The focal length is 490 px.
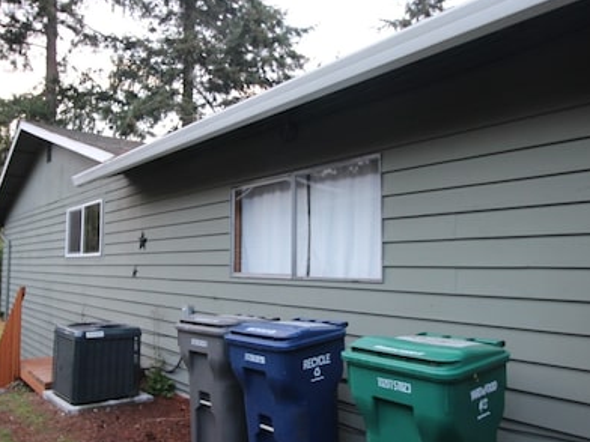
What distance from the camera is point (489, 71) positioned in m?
3.15

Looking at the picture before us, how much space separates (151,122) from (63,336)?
10751mm

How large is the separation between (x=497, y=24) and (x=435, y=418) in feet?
5.97

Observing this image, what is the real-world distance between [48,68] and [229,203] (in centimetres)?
1405

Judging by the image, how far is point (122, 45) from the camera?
53.3 ft

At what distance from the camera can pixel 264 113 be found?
3768 mm

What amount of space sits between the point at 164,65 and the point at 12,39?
546 centimetres

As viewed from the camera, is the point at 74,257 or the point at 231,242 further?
the point at 74,257

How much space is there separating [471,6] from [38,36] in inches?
696

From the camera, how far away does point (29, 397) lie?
564 cm

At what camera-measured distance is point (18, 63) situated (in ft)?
53.7

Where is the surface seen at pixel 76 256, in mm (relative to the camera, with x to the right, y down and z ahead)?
(-3952, 639, 8512)

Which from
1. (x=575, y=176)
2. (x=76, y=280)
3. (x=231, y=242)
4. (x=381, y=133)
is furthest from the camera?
(x=76, y=280)

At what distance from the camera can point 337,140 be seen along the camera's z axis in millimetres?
4028

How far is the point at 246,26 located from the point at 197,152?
10781 mm

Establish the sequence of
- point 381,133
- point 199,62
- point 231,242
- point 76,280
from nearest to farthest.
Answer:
point 381,133 → point 231,242 → point 76,280 → point 199,62

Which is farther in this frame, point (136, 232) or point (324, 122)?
point (136, 232)

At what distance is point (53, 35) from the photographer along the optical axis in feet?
52.9

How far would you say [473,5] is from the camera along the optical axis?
2.50 metres

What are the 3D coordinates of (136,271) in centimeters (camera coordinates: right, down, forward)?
(-222, 70, 664)

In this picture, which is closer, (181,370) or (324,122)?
(324,122)

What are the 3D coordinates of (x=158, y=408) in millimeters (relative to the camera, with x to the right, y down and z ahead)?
(-1472, 2020, 5097)

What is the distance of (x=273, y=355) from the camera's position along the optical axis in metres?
2.87
